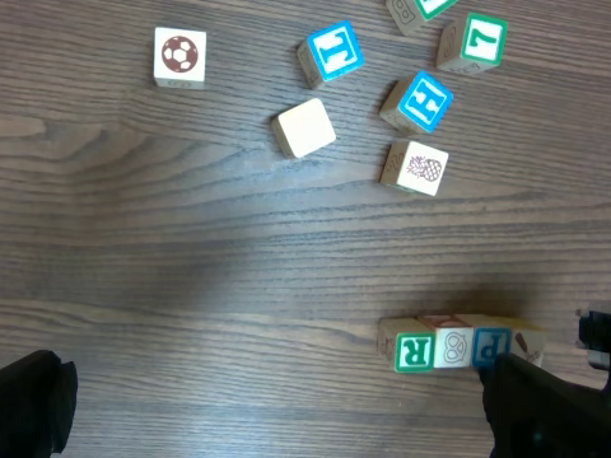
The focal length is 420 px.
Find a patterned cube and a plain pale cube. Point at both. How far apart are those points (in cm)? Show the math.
Patterned cube: at (330, 52), depth ≈ 26.0 cm
Plain pale cube: at (302, 125), depth ≈ 26.4 cm
Difference across the image ≈ 4.9 cm
Depth difference = 26.4 − 26.0 = 0.4 cm
Straight-line distance = √(difference across the image² + depth difference²) = √(4.9² + 0.4²) = 4.9 cm
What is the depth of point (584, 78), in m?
0.321
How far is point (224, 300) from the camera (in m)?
0.303
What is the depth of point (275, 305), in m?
0.310
